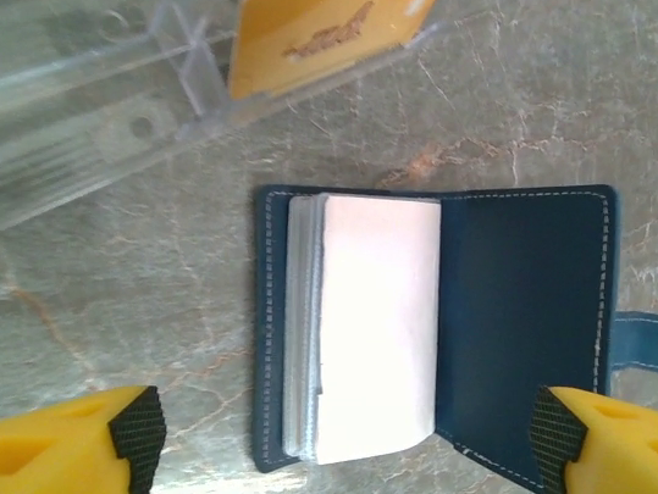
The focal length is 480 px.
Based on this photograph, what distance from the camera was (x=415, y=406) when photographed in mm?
188

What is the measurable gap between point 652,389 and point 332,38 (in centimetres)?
32.5

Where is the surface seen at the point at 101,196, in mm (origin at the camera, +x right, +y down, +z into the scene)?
(-69, -15, 147)

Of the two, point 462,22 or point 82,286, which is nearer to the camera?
point 82,286

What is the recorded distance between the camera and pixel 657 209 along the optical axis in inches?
12.26

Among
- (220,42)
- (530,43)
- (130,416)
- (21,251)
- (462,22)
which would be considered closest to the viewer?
(130,416)

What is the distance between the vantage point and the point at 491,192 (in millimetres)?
171

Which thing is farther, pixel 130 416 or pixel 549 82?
pixel 549 82

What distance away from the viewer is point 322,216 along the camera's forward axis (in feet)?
0.55

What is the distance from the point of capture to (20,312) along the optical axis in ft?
0.46

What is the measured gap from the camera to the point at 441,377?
7.63 inches

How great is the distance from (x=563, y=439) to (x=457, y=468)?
6.55 inches

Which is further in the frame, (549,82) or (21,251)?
(549,82)

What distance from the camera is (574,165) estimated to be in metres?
0.26

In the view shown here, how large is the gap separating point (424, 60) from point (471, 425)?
0.15 meters

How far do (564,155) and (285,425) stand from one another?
0.663 ft

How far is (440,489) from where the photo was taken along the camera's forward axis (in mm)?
229

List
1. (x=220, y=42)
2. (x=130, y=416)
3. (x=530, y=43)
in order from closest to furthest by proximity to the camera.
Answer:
(x=130, y=416)
(x=220, y=42)
(x=530, y=43)

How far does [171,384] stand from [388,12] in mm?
145

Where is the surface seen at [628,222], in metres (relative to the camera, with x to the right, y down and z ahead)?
(0.188, -0.015, 0.294)

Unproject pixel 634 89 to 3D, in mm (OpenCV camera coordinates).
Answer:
(190, -98, 288)

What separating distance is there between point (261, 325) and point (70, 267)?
0.06 metres

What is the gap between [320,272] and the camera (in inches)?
6.68
